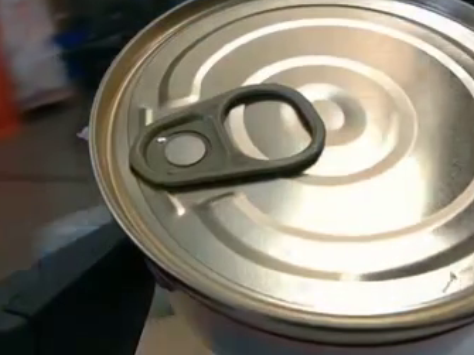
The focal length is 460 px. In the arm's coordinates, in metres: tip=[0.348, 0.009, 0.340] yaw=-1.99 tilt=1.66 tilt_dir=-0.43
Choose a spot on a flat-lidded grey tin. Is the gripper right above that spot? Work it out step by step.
Flat-lidded grey tin: at (360, 252)
Where the gripper would land: (326, 224)
Gap right in the image ≈ 0.002 m
Gap up in the image ≈ -0.042 m
Image right, in the arm's axes = (cos(yaw), sin(yaw)) = (cos(-1.99), sin(-1.99)) = (-0.407, -0.913)
Image up, in the arm's axes = (-sin(yaw), cos(yaw)) = (0.913, -0.407)
Move = gap right · image right + gap up · image up = 0.002 · (-0.407, -0.913) + (-0.042) · (0.913, -0.407) = (-0.039, 0.015) m
New position = tip + move = (0.348, 0.009) + (-0.039, 0.015) = (0.309, 0.024) m
Distance to move = √((-0.039)² + 0.015²) = 0.042 m
Lined up (within 0.02 m)? 0.042 ≥ 0.02, so no
